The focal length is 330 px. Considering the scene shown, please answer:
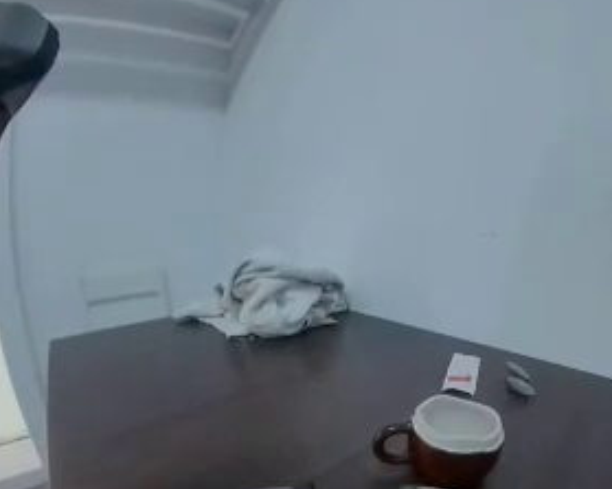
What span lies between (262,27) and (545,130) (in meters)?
1.483

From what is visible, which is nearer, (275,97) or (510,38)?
(510,38)

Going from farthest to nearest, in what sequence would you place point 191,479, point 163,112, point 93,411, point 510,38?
point 163,112
point 510,38
point 93,411
point 191,479

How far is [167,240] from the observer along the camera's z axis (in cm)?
169.8

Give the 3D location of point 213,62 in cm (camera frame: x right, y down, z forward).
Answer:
(-53.7, -106.0, 189.5)

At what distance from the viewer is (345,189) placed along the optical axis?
3.697 feet

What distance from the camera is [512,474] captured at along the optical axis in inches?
10.69

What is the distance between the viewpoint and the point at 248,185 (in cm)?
165.3

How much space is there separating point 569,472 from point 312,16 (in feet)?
5.259

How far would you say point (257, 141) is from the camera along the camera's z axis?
5.252ft

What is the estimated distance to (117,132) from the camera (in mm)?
1582

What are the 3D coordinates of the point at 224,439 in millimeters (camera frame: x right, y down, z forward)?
(-112, 247, 381)

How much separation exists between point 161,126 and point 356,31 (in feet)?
3.620

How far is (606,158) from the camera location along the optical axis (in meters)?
0.529

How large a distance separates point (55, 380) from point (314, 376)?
1.710 feet

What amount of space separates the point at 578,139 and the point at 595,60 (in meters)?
0.184

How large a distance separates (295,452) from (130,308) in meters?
1.450

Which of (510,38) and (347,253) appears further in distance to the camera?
(347,253)

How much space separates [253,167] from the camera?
1.628 m

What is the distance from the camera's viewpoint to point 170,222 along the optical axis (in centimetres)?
171.6

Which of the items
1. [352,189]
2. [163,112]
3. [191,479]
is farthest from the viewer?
[163,112]

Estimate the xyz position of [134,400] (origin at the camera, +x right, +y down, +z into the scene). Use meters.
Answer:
(-0.290, 0.241, 0.485)

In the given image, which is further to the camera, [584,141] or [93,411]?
[584,141]
